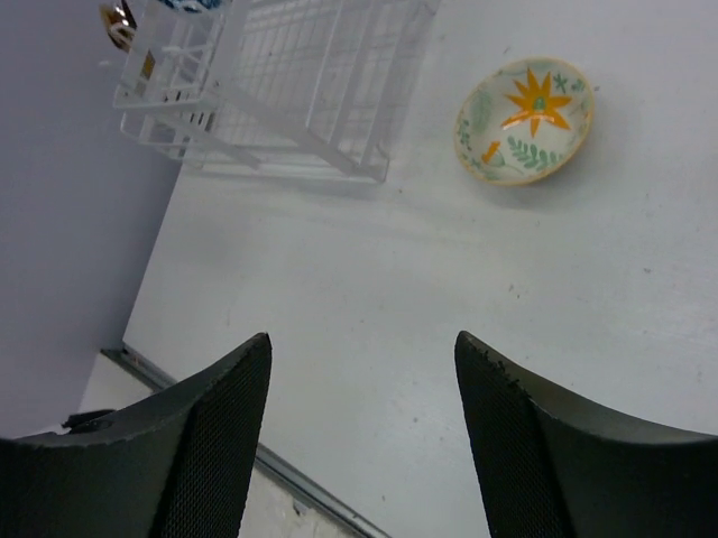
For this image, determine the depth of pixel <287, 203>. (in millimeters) about 611 mm
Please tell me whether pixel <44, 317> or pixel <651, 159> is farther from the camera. pixel <44, 317>
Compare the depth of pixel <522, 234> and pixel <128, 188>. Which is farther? pixel <128, 188>
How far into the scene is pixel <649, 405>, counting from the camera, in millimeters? about 336 mm
